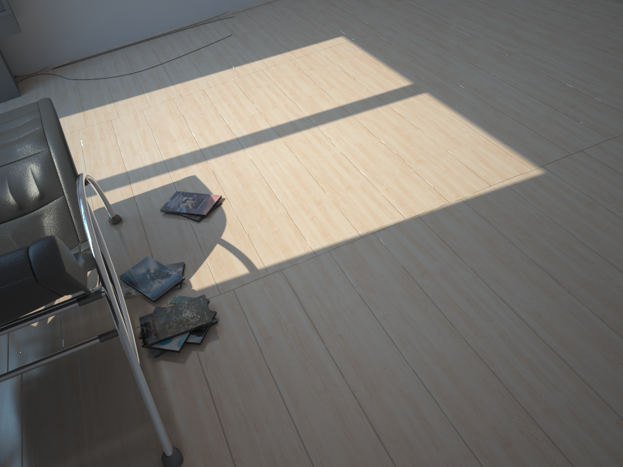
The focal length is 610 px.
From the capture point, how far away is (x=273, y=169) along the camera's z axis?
3.69 metres

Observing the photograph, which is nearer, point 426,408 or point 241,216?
point 426,408

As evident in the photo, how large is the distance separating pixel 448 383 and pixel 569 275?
2.53ft

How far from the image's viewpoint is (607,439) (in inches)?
79.0

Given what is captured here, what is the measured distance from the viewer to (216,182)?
12.1ft

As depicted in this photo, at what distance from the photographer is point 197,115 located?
14.7ft

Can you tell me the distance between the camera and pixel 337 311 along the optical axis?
2.67 meters

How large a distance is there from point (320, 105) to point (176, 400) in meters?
2.46

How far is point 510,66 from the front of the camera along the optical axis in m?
4.22

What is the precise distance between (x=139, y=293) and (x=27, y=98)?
3246 millimetres

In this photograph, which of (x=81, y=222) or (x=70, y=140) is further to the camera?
(x=70, y=140)

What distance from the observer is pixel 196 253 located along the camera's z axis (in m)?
3.18

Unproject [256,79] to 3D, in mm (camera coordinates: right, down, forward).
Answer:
(-430, -1209, 4796)

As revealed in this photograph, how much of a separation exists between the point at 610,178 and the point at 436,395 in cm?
158

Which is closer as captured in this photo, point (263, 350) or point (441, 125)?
point (263, 350)

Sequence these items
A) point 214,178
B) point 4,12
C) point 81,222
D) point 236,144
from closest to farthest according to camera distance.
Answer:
point 81,222, point 214,178, point 236,144, point 4,12

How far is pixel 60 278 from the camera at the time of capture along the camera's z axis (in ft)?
5.68

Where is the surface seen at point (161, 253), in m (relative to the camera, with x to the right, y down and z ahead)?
(-0.79, 0.10, 3.23)

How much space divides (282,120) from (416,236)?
1594mm

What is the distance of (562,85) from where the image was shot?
3890mm

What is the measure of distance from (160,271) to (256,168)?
989mm

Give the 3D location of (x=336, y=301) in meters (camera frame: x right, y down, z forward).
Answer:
(0.11, 0.30, 2.72)

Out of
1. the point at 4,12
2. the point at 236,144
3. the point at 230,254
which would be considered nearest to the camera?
the point at 230,254
